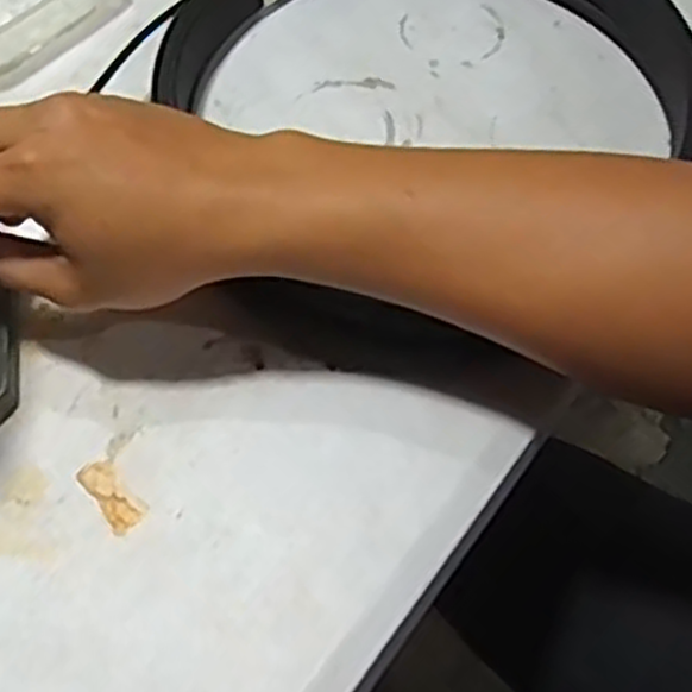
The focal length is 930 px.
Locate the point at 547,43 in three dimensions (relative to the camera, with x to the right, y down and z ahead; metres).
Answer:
(0.113, -0.171, 0.510)

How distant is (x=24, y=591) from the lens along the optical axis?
0.374m

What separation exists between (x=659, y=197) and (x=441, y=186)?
0.078 meters

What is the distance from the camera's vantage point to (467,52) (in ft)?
1.665

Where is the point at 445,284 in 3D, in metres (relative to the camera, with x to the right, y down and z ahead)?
(0.036, -0.024, 0.343)

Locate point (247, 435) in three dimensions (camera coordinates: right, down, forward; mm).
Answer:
(-43, 36, 407)

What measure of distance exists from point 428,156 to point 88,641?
0.733 ft

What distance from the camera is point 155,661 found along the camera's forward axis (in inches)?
14.30

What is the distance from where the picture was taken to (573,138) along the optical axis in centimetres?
48.0

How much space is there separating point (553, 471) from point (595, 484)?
27mm

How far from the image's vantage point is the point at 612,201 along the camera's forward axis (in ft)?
1.119

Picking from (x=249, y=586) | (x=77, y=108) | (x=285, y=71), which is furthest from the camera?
(x=285, y=71)

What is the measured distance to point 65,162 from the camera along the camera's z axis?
327 mm

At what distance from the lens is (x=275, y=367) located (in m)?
0.423

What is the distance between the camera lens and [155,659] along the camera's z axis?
36.4 cm

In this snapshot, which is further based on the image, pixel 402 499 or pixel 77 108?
pixel 402 499

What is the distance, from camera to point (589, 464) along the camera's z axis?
57.9 centimetres

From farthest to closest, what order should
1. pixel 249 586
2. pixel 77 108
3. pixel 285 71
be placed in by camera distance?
pixel 285 71
pixel 249 586
pixel 77 108

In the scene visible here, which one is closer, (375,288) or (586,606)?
(375,288)

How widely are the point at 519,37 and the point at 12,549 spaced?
14.49 inches

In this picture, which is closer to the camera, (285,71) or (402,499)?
(402,499)

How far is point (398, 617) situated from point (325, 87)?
27.5cm

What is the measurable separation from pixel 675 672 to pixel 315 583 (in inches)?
8.83
